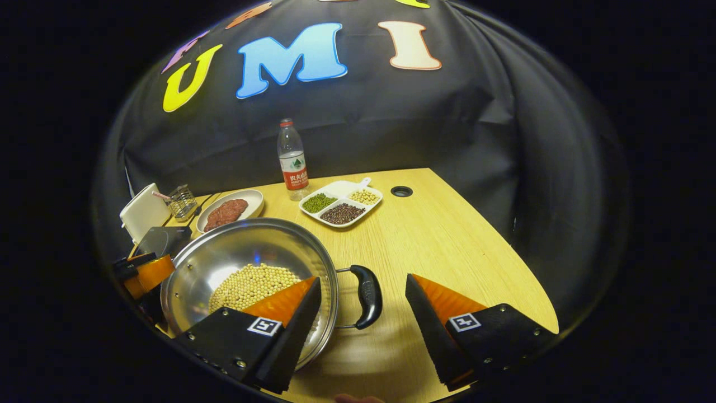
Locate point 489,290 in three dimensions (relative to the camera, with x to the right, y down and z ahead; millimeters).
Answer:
(175, 130, 168)

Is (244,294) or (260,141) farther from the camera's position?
(260,141)

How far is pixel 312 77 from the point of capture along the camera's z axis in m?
0.38

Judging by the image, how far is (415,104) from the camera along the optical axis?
435 mm

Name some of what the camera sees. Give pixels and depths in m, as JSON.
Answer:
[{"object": "table", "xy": [442, 235], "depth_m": 0.282}, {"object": "bottle", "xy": [292, 162], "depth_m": 0.385}, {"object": "divided dish", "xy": [340, 203], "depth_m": 0.390}]

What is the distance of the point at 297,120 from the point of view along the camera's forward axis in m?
0.45

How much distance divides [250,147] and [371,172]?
16.23 inches

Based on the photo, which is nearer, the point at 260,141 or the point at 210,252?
the point at 210,252

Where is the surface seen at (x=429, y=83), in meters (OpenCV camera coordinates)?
(0.212, -0.418, 0.391)

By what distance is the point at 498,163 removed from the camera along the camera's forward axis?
0.46 metres

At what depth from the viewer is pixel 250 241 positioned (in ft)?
0.77

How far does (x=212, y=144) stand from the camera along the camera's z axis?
426mm

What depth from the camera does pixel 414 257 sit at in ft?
0.81

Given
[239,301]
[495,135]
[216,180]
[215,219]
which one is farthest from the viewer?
[216,180]

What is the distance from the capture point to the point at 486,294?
16.5cm

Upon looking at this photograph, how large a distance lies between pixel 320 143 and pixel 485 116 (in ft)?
1.83

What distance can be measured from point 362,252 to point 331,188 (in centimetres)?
23.8

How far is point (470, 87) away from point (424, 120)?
23.8 cm
